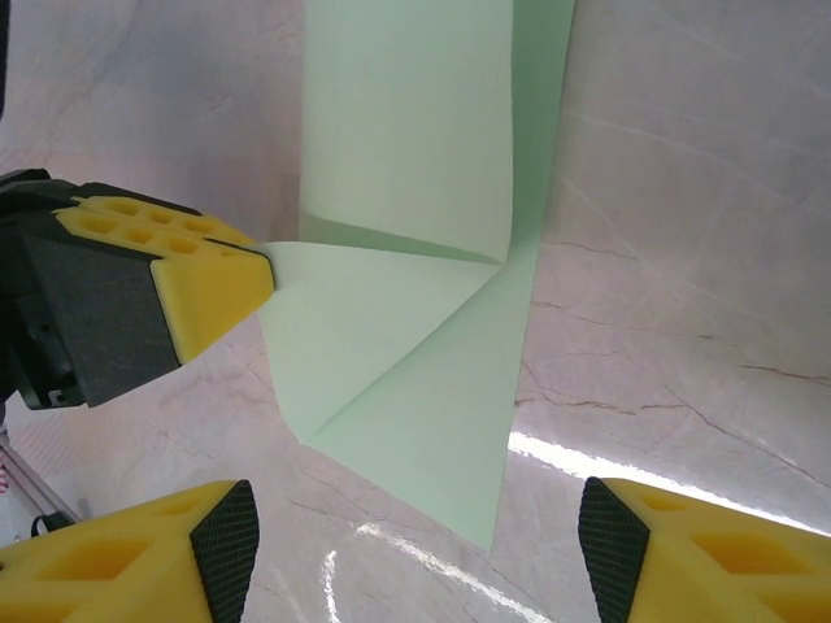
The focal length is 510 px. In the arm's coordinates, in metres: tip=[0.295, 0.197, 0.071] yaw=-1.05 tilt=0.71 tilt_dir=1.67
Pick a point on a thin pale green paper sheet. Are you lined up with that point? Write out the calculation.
Thin pale green paper sheet: pixel (396, 347)
Spot straight below the gripper: (556, 405)
Error right in the image ≈ -0.056 m
Error up in the image ≈ 0.008 m
Image right, in the arm's axes = (cos(yaw), sin(yaw)) = (cos(-1.05), sin(-1.05)) = (0.498, -0.867)
Image up, in the arm's axes = (-sin(yaw), cos(yaw)) = (0.867, 0.498)
Move = error right × image right + error up × image up = -0.056 × (0.498, -0.867) + 0.008 × (0.867, 0.498) = (-0.021, 0.053) m
Goal = tip + move = (0.295, 0.197) + (-0.021, 0.053) = (0.274, 0.250) m
Distance to move = √((-0.021)² + 0.053²) = 0.057 m
Lined up (within 0.02 m)? 0.057 ≥ 0.02, so no
